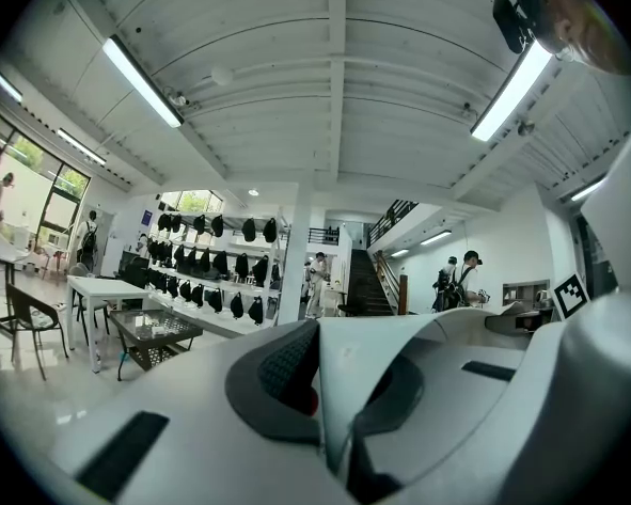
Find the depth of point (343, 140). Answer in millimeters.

About 1680 mm from the camera.

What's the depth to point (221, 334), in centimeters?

Somewhere near 214.7 cm.

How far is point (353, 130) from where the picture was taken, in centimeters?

Depth: 151.7 cm.

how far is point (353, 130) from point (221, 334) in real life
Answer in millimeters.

About 3306 mm.

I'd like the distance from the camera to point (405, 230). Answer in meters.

Approximately 4.063 m.

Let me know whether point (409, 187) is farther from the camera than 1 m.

yes

